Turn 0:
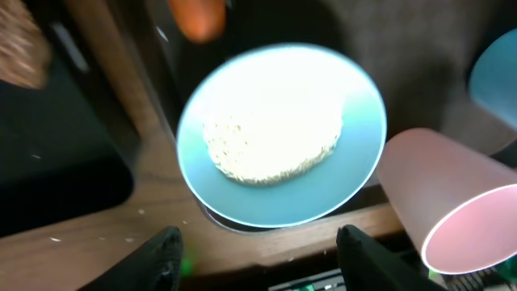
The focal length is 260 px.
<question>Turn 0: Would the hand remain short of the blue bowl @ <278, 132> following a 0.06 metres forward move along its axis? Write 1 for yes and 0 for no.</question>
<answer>1</answer>
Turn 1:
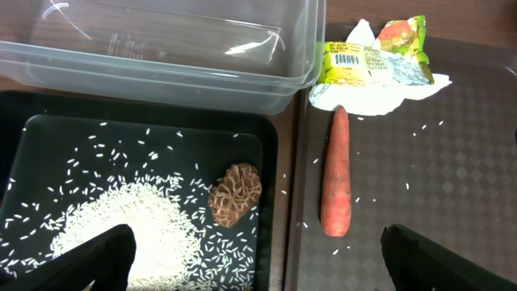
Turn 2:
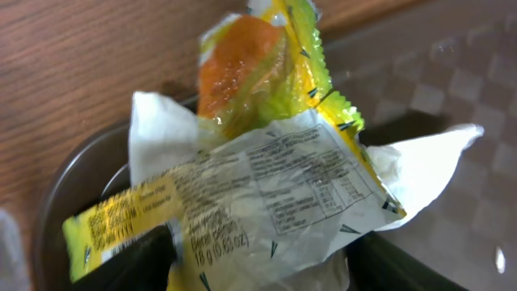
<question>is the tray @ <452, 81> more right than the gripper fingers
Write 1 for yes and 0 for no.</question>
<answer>1</answer>
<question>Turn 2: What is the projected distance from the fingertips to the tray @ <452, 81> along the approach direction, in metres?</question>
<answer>0.044</answer>
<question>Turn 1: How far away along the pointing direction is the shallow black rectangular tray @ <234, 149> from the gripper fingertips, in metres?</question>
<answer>0.179</answer>
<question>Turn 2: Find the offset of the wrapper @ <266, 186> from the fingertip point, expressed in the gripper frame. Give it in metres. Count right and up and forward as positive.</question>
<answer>(0.003, 0.020, 0.004)</answer>
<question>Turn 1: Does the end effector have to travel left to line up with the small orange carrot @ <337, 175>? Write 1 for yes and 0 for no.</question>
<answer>0</answer>
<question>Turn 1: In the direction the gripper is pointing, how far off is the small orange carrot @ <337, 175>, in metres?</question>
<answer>0.150</answer>
